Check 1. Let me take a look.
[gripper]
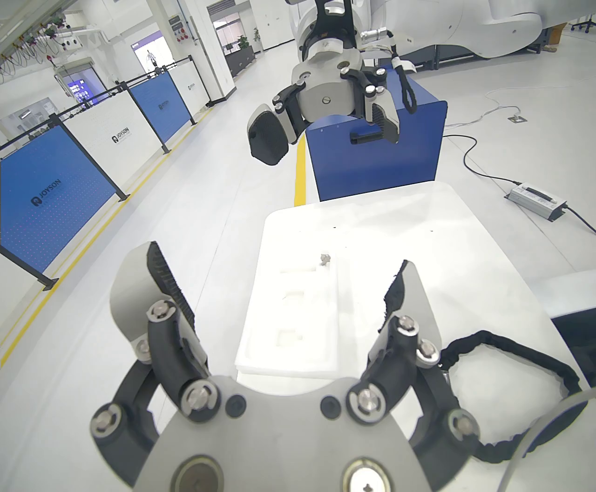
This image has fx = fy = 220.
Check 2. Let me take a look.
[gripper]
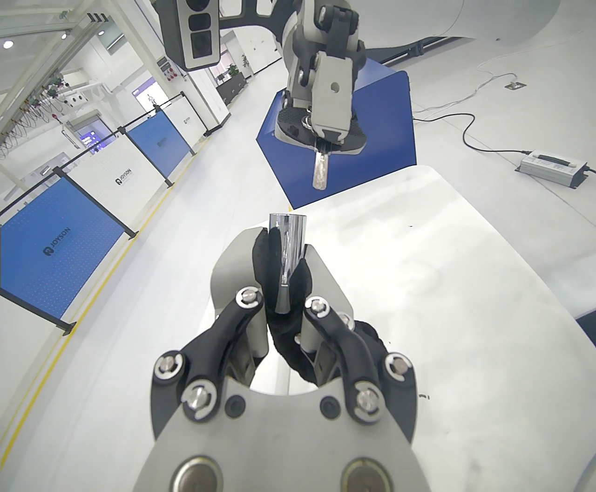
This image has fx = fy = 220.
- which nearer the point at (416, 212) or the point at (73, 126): The point at (416, 212)
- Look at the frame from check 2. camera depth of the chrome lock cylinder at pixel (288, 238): 0.1 m
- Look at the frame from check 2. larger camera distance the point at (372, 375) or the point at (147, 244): The point at (147, 244)
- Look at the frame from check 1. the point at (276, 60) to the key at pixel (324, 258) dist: 7.4 m
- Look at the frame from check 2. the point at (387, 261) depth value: 0.4 m
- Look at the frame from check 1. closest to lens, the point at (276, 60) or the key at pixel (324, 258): The key at pixel (324, 258)
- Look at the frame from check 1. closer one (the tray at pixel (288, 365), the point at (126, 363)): The tray at pixel (288, 365)
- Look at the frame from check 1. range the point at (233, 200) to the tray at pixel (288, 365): 2.0 m
